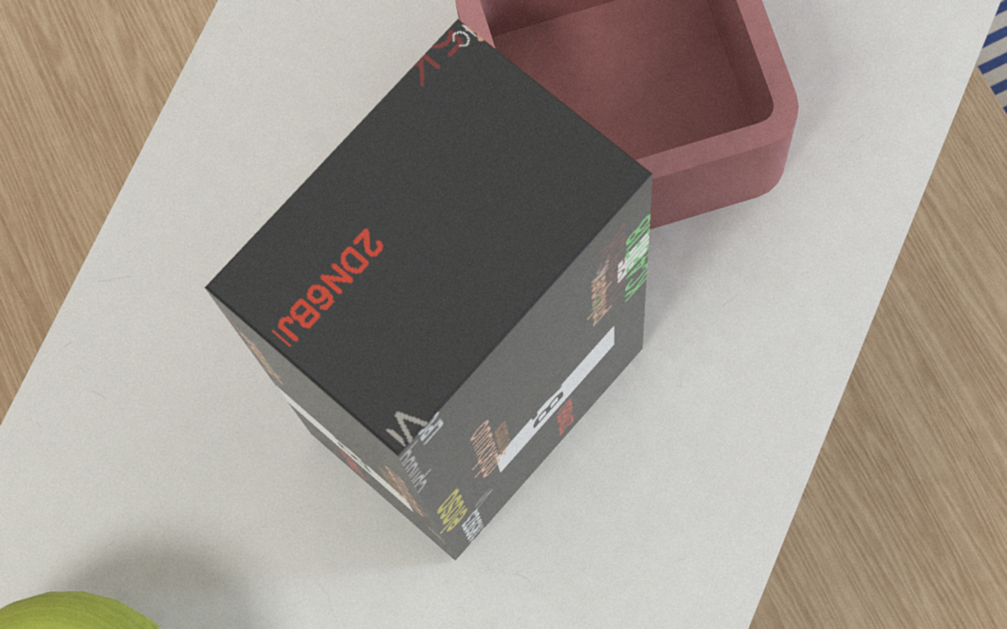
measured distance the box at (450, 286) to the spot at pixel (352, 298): 2.4 cm
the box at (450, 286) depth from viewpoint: 46.7 cm
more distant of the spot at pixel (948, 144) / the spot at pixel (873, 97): the spot at pixel (948, 144)
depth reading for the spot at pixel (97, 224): 117.7 cm
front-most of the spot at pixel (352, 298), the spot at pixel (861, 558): the spot at pixel (352, 298)
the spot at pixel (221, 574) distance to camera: 62.6 cm
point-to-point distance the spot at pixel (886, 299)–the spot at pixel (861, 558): 15.6 cm
